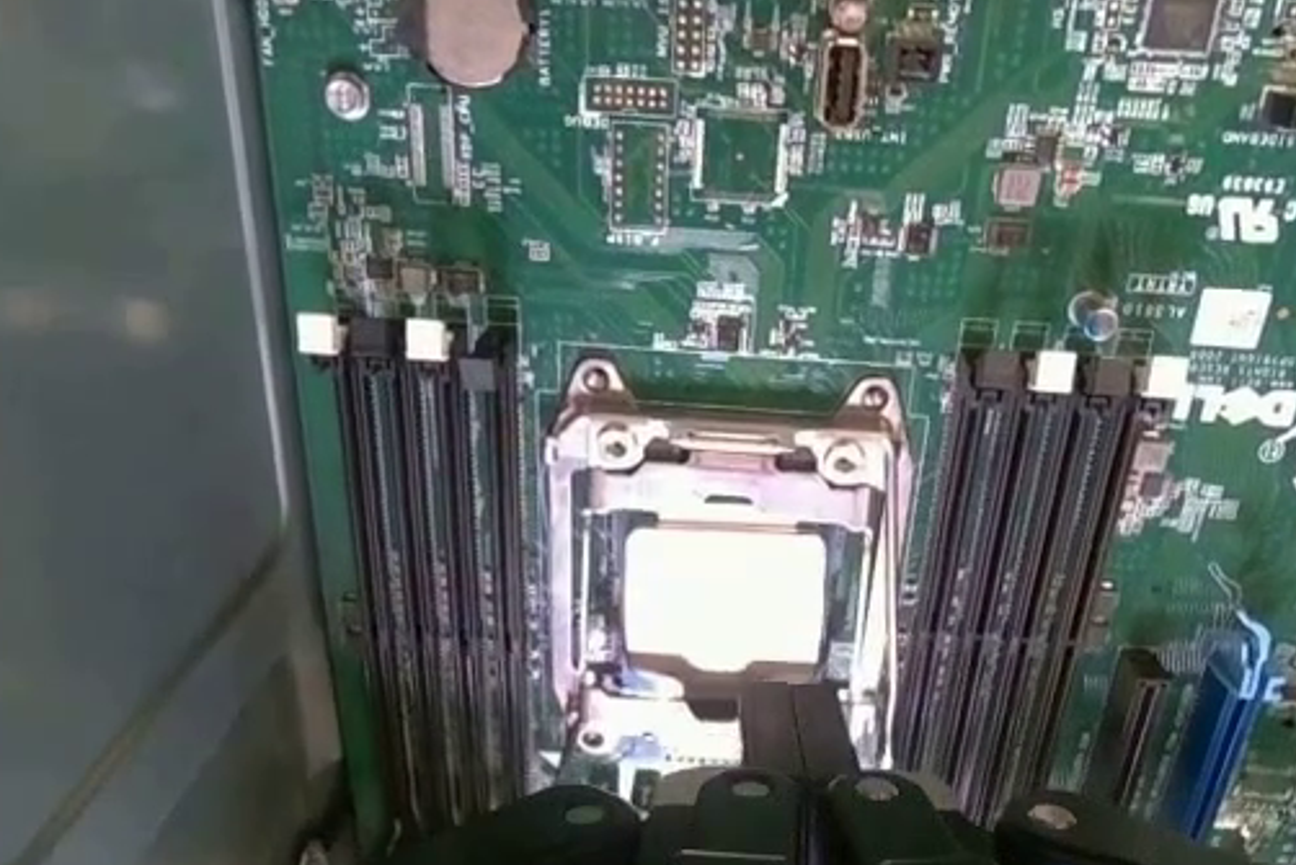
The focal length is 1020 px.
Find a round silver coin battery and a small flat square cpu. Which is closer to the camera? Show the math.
Round silver coin battery: at (468, 21), depth ≈ 17.3 cm
Small flat square cpu: at (721, 595), depth ≈ 21.5 cm
Comparison: 17.3 < 21.5
Answer: round silver coin battery
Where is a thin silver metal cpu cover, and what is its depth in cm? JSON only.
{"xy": [721, 473], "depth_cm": 20.5}
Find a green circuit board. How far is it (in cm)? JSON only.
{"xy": [1041, 132], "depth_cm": 18.0}
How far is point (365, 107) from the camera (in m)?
0.184
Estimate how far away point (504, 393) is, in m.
0.203
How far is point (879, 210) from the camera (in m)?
0.188
